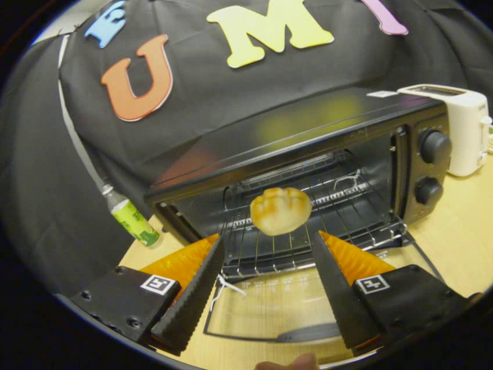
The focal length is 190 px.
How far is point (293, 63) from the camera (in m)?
0.47
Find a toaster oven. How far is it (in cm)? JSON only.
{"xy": [351, 145], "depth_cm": 13.5}
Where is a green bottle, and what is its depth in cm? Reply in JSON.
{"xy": [123, 211], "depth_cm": 31.9}
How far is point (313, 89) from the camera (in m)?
0.49
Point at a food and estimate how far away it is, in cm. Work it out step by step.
Location: (281, 206)
Endpoints: (250, 216), (310, 204)
Size in pixels = sqrt((310 - 250)^2 + (216 - 204)^2) = 61 px
Real size: about 7.2 cm
Depth = focal length * real size / size in pixels = 190 * 7.2 / 61 = 22.4 cm
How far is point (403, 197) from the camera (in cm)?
17.6
